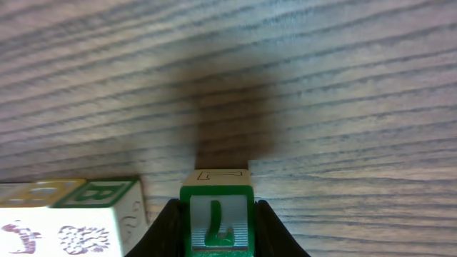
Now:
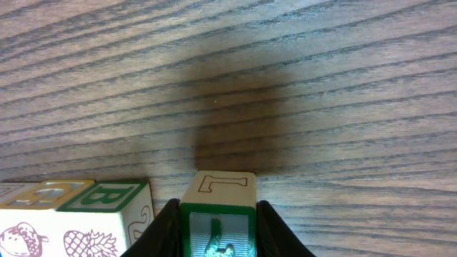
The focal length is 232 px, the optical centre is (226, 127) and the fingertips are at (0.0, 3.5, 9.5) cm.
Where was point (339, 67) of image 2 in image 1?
[315, 69]
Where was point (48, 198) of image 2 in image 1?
[41, 197]
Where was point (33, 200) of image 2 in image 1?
[26, 199]
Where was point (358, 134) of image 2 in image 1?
[334, 129]
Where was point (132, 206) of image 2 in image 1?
[124, 202]
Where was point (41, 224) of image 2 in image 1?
[34, 221]
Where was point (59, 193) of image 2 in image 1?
[52, 192]
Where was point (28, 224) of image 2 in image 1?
[22, 222]
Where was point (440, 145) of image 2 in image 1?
[405, 139]
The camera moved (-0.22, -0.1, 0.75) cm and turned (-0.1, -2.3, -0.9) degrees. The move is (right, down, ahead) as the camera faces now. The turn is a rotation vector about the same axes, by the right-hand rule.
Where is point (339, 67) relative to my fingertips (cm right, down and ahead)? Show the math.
In image 1: (315, 69)
Lens distortion: small
With the camera's turn undone = (315, 69) rotated by (0.1, 2.3, 0.9) degrees = (327, 69)
Disparity in x = 327 − 339 = -12 px
Pixels from centre = 327 − 226 = 101 px
Depth = (focal length × move right − pixels from centre × move ahead) ÷ disparity = (232 × (-0.22) − 101 × 0.75) ÷ (-12) = (-51.04 − 75.75) ÷ (-12) = -126.79 ÷ (-12) = 10.6 cm
Right of the camera = (x − centre x) × depth ÷ focal length = (339 − 226) × 10.6 ÷ 232 = 5.2 cm
Down from the camera = (y − centre y) × depth ÷ focal length = (67 − 127) × 10.6 ÷ 232 = -2.7 cm
From the fingertips = (right, down, depth) − fingertips = (5.2, -2.7, 10.6) − (0.0, 3.5, 9.5) = (5.2, -6.2, 1.1) cm
Between the fingers? no
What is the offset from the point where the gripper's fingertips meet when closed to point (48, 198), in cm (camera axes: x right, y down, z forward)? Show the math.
In image 1: (41, 197)
Lens distortion: small
With the camera's turn undone = (41, 197) rotated by (0.1, 2.3, 0.9) degrees = (55, 192)
Disparity in x = 55 − 48 = 7 px, too small to triangulate
Estimated depth ≈ 10.7 cm
Right of the camera = (x − centre x) × depth ÷ focal length = (48 − 226) × 10.7 ÷ 232 = -8.2 cm
Down from the camera = (y − centre y) × depth ÷ focal length = (198 − 127) × 10.7 ÷ 232 = 3.3 cm
From the fingertips = (right, down, depth) − fingertips = (-8.2, 3.3, 10.7) − (0.0, 3.5, 9.5) = (-8.2, -0.2, 1.2) cm
Between the fingers? no
